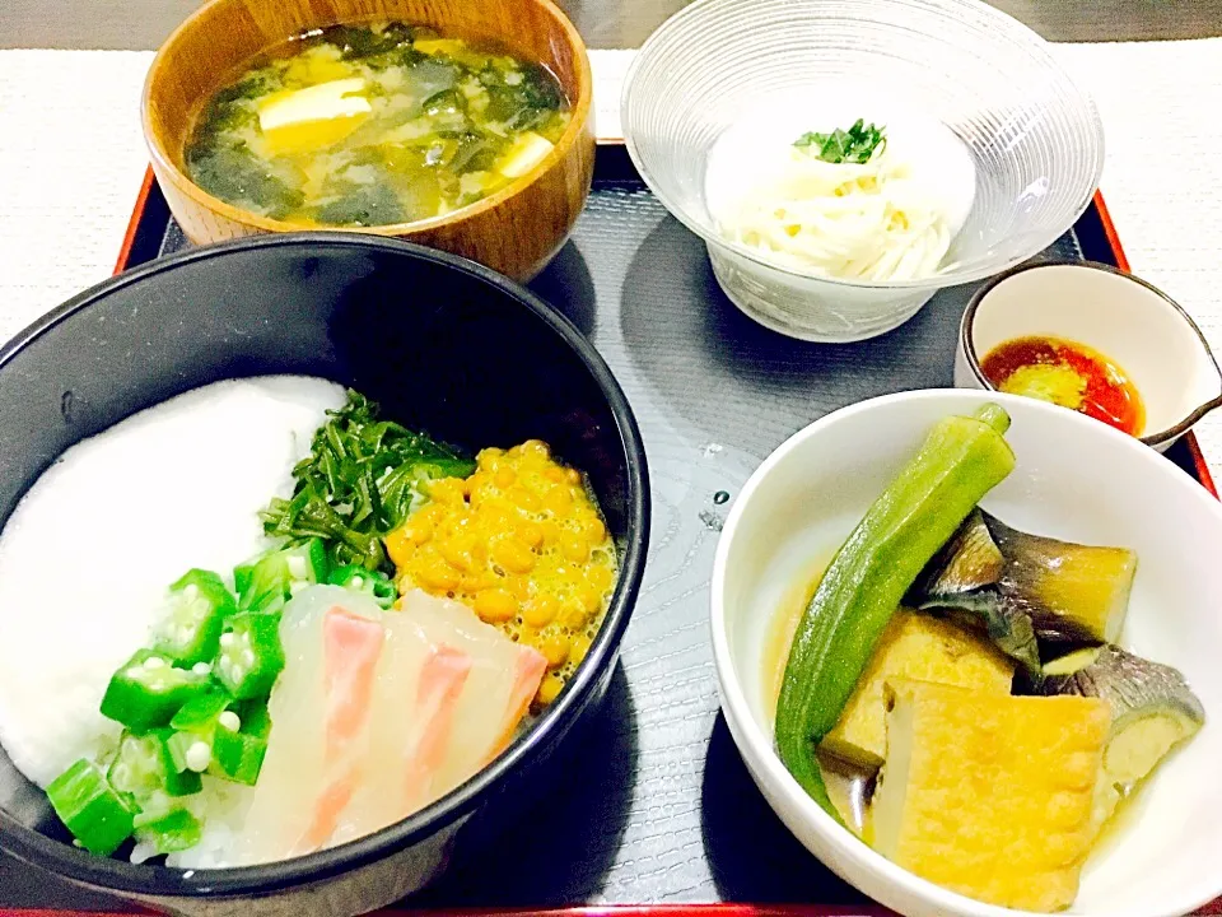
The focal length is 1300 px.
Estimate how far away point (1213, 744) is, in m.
0.295
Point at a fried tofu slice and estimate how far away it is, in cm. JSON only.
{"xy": [917, 662], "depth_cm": 30.9}
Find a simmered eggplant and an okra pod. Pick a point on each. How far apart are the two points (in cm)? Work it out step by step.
Simmered eggplant: pixel (1030, 581), depth ≈ 31.1 cm
Okra pod: pixel (880, 580), depth ≈ 31.3 cm
Difference across the image ≈ 3.6 cm
Depth difference = 31.3 - 31.1 = 0.2 cm
Distance = sqrt(difference across the image^2 + depth difference^2) = sqrt(3.6^2 + 0.2^2) = 3.6 cm
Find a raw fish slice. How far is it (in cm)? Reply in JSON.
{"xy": [311, 726], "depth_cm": 27.6}
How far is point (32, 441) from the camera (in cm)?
31.6
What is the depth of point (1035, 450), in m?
0.329
